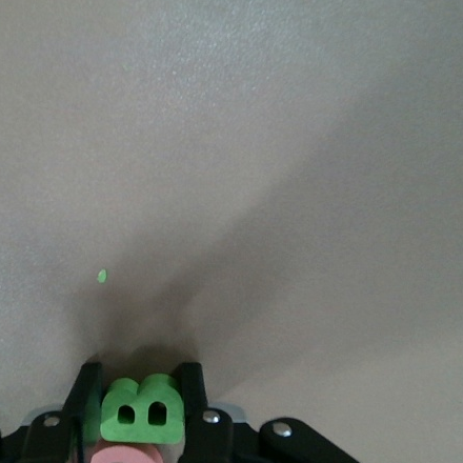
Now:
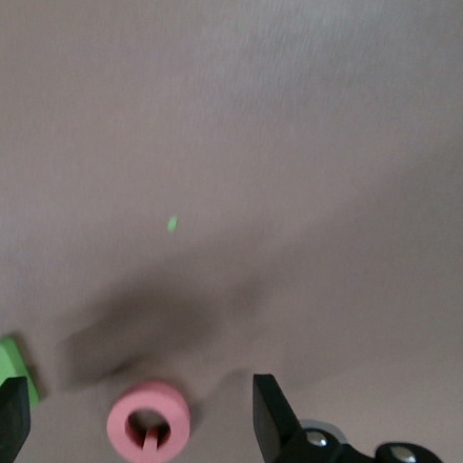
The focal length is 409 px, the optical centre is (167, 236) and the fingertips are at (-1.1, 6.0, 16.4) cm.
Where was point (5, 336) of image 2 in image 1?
out of view
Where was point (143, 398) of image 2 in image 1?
[109, 455]
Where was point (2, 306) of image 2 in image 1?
out of view
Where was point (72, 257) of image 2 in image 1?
[9, 328]
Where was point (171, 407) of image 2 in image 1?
[139, 458]
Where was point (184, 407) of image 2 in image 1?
[153, 454]
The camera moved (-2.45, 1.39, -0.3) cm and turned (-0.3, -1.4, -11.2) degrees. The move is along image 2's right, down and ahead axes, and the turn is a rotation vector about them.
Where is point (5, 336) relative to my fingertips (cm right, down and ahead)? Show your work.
In image 1: out of view, so can't triangulate
Depth by eye ≈ 16.5 cm
Right of the camera = (x − centre x) × depth / focal length = (5 − 167) × 16.5 / 409 = -6.5 cm
Down from the camera = (y − centre y) × depth / focal length = (336 − 236) × 16.5 / 409 = 4.0 cm
From the fingertips = (right, down, depth) − fingertips = (-6.5, 4.0, 16.5) − (-1.1, 6.0, 16.4) = (-5.4, -2.0, 0.1) cm
Is that point where the fingertips would close? no
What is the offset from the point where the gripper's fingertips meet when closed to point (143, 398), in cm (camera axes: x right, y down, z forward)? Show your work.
In image 1: (109, 455)
Lens distortion: small
With the camera's turn undone = (109, 455) rotated by (0.3, 1.4, 11.2) degrees = (78, 437)
Parallax in x = 78 − 143 = -65 px
Pixels from centre = 78 − 167 = -89 px
Depth = (focal length × move right − pixels from centre × move ahead) / parallax = (409 × (-2.45) − (-89) × (-0.3)) / (-65) = (-1002.05 − 26.7) / (-65) = -1028.75 / (-65) = 15.8 cm
Right of the camera = (x − centre x) × depth / focal length = (143 − 167) × 15.8 / 409 = -0.9 cm
Down from the camera = (y − centre y) × depth / focal length = (398 − 236) × 15.8 / 409 = 6.3 cm
From the fingertips = (right, down, depth) − fingertips = (-0.9, 6.3, 15.8) − (-1.1, 6.0, 16.4) = (0.2, 0.3, -0.6) cm
Is that point where the fingertips would close? yes
